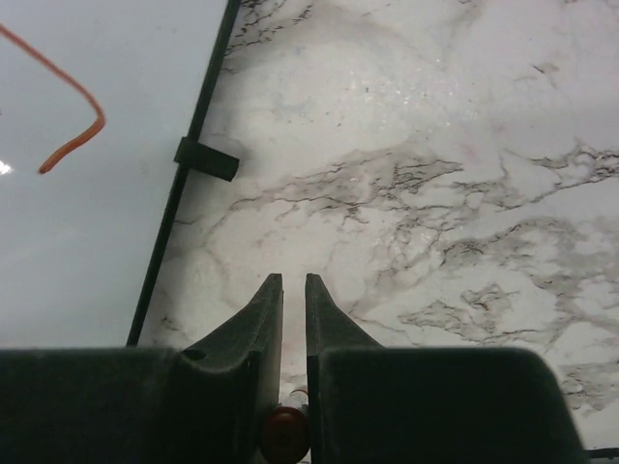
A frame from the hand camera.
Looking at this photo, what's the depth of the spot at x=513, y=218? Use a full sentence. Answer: From the viewpoint of this photo, the spot at x=513, y=218 is 226 millimeters away.
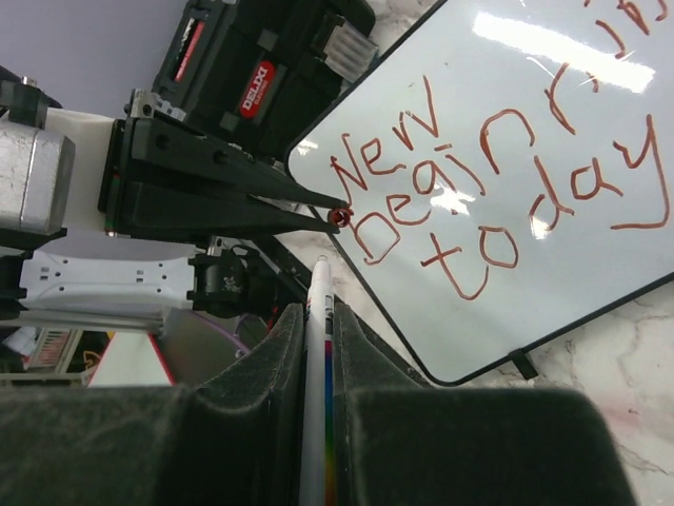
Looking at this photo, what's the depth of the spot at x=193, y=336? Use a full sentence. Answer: From the viewpoint of this photo, the spot at x=193, y=336 is 787 millimeters away.
